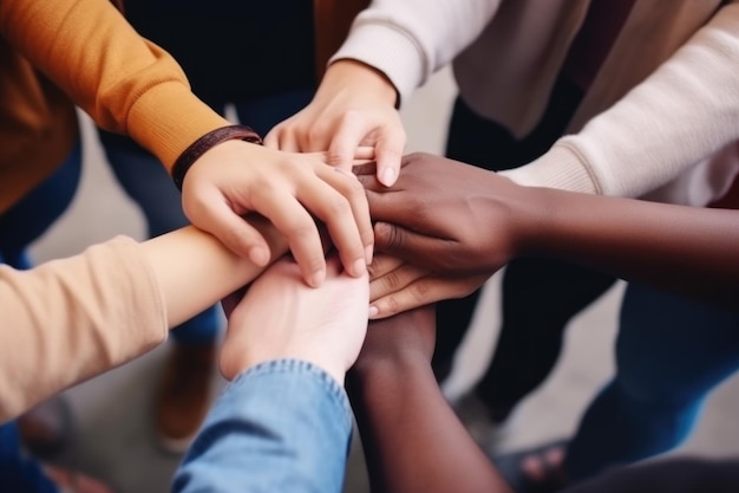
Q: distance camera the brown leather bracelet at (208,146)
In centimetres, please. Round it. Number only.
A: 75
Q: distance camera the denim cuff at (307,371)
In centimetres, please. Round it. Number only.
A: 63
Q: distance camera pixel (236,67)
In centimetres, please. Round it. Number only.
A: 91
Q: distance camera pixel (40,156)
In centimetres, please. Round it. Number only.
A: 87
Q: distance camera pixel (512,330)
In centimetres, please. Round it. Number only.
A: 111
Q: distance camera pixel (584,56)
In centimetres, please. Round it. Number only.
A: 88
